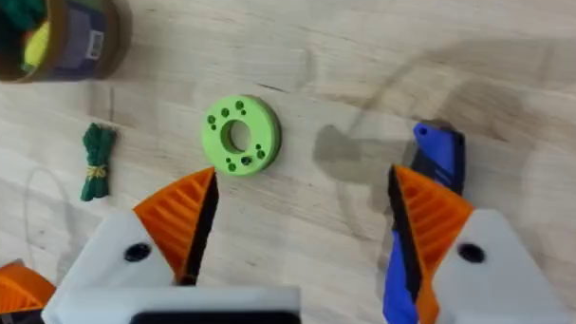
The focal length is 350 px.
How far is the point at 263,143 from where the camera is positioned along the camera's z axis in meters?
0.370

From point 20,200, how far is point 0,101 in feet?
0.494

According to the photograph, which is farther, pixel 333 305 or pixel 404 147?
pixel 333 305

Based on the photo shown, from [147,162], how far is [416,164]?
32.7cm

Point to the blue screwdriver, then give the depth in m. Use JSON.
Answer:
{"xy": [433, 160], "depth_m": 0.302}

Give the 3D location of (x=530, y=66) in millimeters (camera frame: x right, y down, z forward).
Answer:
(210, -83, 296)

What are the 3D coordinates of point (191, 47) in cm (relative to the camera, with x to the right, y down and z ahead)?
(-11.2, -13.3, 40.2)

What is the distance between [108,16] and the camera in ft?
1.329

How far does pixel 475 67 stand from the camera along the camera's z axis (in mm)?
310

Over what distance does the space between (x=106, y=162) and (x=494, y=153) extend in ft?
1.510

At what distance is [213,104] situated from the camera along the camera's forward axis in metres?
0.381

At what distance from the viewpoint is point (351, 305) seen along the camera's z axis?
1.281 ft

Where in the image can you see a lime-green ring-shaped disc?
[240,136]

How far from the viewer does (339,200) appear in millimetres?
374

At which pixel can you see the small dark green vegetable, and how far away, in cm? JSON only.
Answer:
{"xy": [99, 162], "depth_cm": 45.6}

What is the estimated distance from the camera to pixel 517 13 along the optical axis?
0.293 metres

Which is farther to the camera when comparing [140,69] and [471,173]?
[140,69]

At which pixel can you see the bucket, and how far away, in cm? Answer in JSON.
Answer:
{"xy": [64, 31], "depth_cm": 35.4}

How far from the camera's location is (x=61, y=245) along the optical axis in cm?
53.0

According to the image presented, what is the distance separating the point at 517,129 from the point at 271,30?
256 mm
